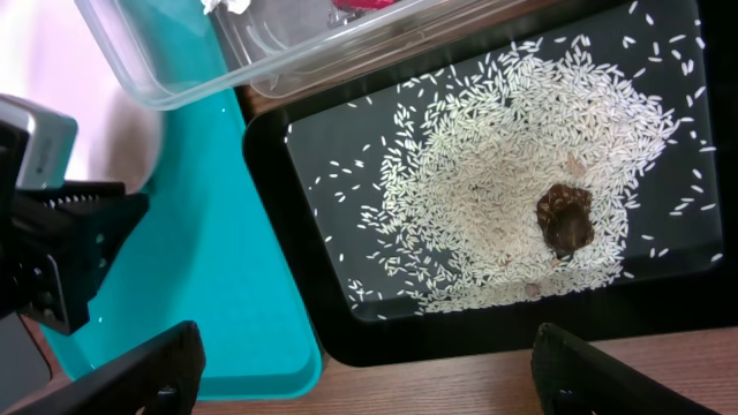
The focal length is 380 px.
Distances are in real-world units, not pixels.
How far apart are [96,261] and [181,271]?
0.332ft

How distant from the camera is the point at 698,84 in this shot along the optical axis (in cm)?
19.9

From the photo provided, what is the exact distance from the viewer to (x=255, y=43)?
24.6 cm

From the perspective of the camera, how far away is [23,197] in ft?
0.68

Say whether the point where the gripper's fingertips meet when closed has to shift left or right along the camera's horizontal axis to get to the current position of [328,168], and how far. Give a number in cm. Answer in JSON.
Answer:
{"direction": "left", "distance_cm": 2.6}

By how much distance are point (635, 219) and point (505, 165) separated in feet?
0.28

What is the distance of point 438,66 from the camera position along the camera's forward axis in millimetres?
226

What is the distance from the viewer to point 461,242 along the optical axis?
258 mm

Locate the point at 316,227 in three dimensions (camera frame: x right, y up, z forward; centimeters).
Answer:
(-3.7, -1.6, 28.3)

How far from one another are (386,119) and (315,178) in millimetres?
67

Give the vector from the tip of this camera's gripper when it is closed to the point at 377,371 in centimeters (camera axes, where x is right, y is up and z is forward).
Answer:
(1.0, -10.4, 21.8)

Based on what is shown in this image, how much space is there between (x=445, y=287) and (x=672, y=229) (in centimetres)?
14.4

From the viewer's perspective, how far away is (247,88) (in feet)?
0.85

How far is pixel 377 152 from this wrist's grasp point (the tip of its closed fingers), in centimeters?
17.3

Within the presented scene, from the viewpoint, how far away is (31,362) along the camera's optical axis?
41.1cm

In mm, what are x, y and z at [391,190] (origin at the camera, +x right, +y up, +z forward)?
(18, 10, 259)

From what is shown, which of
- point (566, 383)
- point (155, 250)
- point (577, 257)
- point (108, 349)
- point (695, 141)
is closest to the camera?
point (566, 383)

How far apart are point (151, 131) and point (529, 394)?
14.00 inches

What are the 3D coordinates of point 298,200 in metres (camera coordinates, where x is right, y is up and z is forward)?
(-0.049, 0.004, 0.274)

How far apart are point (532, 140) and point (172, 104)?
19.8cm

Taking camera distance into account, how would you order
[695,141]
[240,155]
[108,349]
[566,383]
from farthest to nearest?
[108,349]
[240,155]
[695,141]
[566,383]

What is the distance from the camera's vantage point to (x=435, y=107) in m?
0.23

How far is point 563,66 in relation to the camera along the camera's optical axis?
210mm

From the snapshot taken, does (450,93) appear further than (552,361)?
Yes

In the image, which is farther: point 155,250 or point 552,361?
point 155,250

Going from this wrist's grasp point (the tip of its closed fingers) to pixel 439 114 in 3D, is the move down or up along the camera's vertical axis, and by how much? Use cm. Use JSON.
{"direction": "up", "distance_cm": 9.2}
